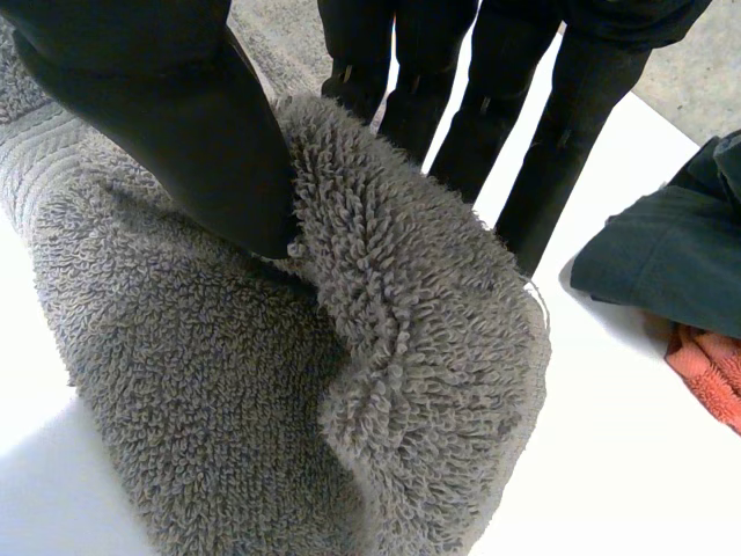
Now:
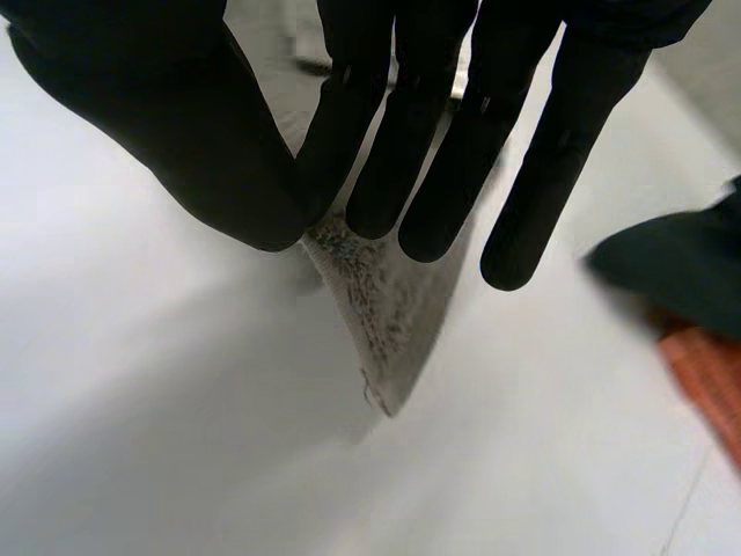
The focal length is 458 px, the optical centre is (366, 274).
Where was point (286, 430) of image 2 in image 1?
out of view
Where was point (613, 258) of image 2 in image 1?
[598, 271]
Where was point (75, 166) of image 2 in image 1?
out of view
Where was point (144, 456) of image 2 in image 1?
out of view
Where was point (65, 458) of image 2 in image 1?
out of view
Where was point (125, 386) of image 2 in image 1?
out of view
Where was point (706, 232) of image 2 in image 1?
[693, 216]
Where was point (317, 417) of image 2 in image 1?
out of view
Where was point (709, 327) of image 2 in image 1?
[736, 338]
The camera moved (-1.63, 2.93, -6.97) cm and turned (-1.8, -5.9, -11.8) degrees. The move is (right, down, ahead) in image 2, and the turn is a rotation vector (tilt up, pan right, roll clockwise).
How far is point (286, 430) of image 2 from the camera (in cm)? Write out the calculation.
Same point in image 1: out of view, so can't triangulate
Depth ~ 19.2 cm
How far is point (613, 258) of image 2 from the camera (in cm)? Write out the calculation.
Same point in image 1: (598, 271)
Lens distortion: small
With the camera's turn undone = (598, 271) rotated by (1.8, 5.9, 11.8) degrees = (657, 311)
Disparity in y = 311 - 258 = 53 px
Pixels from centre = 311 - 274 = 37 px
Depth = (focal length * move down - pixels from centre * move ahead) / disparity = (458 * 2.93 - 37 * (-6.97)) / 53 = (1341.94 - (-257.89)) / 53 = 1599.83 / 53 = 30.2 cm
